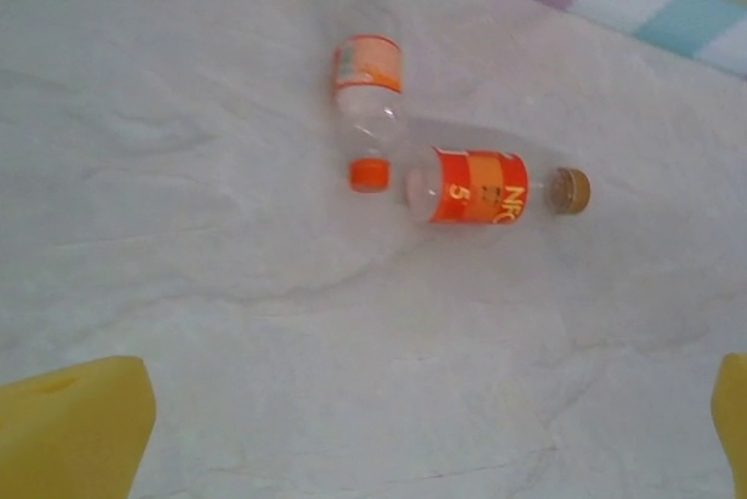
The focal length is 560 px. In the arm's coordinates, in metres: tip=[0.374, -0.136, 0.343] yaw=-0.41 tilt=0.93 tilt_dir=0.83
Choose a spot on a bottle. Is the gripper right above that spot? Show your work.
Bottle: pixel (367, 60)
Going straight down, the gripper lands at: (238, 409)
Gap right in the image ≈ 0.057 m
Gap up in the image ≈ 0.237 m
Image right, in the arm's axes = (cos(yaw), sin(yaw)) = (cos(-0.41), sin(-0.41)) = (0.917, -0.399)
Image up, in the arm's axes = (-sin(yaw), cos(yaw)) = (0.399, 0.917)
Move = gap right × image right + gap up × image up = 0.057 × (0.917, -0.399) + 0.237 × (0.399, 0.917) = (0.147, 0.195) m
Goal = tip + move = (0.374, -0.136) + (0.147, 0.195) = (0.521, 0.059) m
Distance to move = √(0.147² + 0.195²) = 0.244 m
Lined up (within 0.02 m)? 0.244 ≥ 0.02, so no
